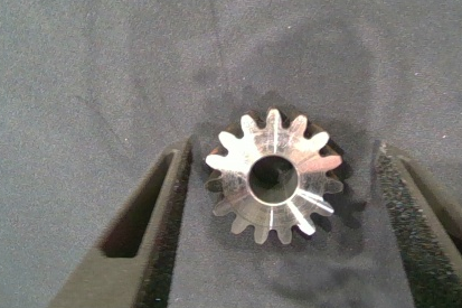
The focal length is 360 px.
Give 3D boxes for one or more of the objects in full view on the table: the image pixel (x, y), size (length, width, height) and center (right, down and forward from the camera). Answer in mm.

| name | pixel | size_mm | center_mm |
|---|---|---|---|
| silver metal gear | [274, 176] | [42, 41, 21] | [15, 6, 124] |

